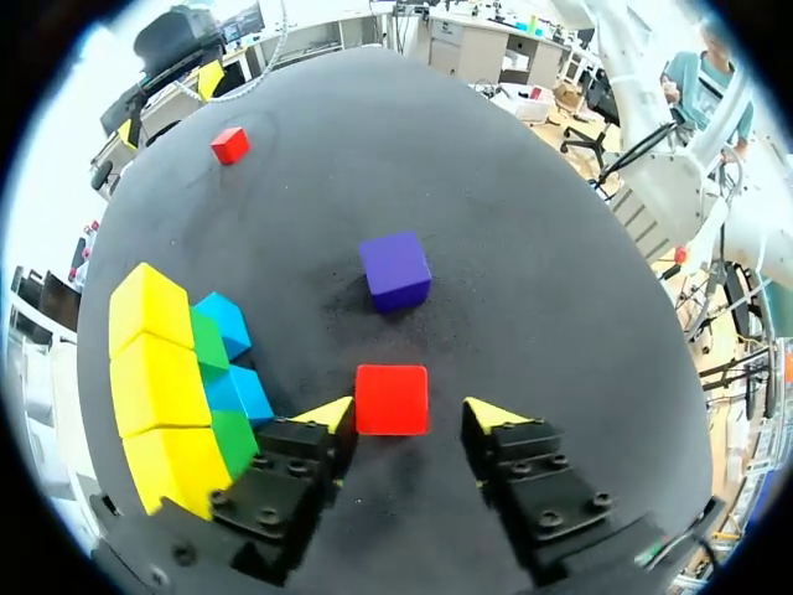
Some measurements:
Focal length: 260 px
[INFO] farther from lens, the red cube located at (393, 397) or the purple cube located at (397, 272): The purple cube
